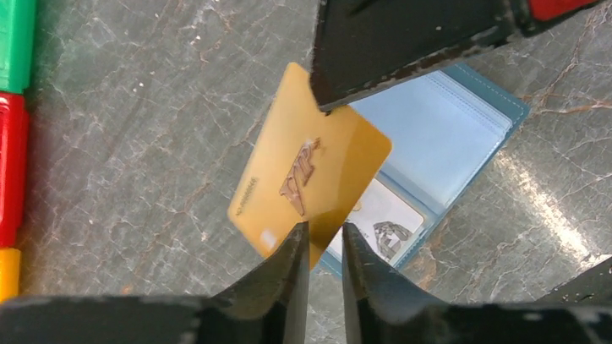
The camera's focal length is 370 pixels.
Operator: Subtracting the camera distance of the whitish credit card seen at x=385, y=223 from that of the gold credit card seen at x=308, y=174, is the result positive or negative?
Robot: Negative.
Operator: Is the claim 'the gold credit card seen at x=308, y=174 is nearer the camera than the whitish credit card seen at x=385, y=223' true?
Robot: Yes.
